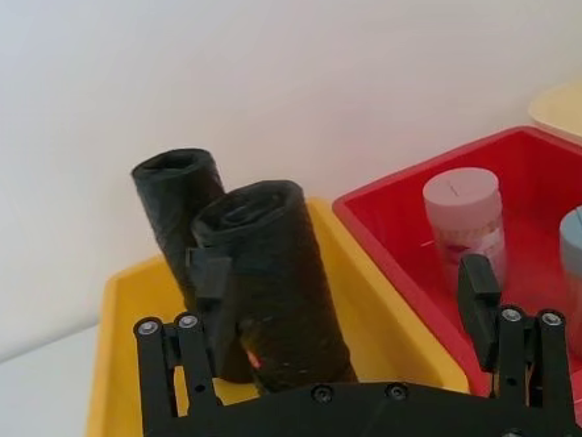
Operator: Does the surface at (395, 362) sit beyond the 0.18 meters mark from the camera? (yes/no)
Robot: yes
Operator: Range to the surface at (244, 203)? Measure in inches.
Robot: about 9.0 inches
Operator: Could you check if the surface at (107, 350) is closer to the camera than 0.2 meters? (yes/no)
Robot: no
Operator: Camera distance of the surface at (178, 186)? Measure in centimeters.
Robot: about 29.3 centimeters
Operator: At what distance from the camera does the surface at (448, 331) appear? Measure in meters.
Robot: about 0.254 meters
